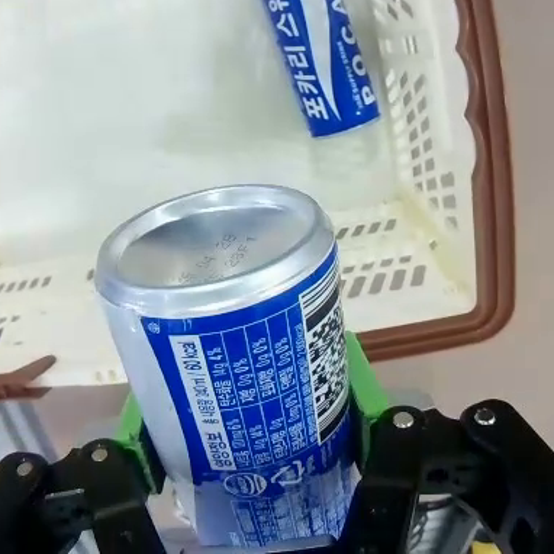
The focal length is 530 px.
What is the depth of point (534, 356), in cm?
43.5
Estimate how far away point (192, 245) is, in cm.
10.5
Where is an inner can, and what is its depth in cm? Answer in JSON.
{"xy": [316, 35], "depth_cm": 32.1}
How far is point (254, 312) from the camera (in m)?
0.09
